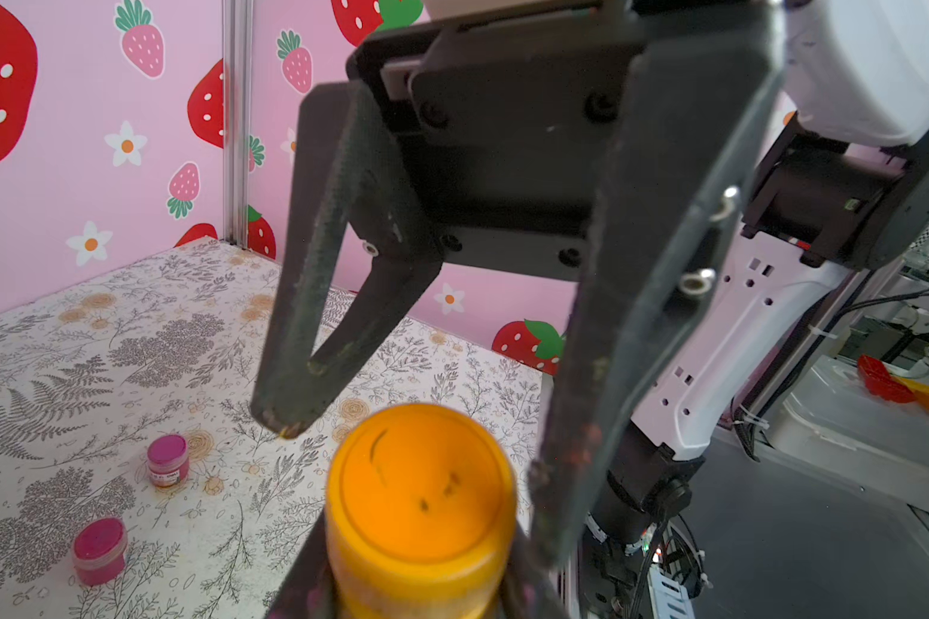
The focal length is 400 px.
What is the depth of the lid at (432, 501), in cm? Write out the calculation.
True span ~ 3.1 cm
Opposite edges: (328, 501), (515, 501)
Apparent span = 515 - 328 = 187 px
Depth = focal length * true span / apparent span = 400 * 3.1 / 187 = 6.6 cm
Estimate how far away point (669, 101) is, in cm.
6.6
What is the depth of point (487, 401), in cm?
58.6
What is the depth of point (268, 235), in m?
0.833
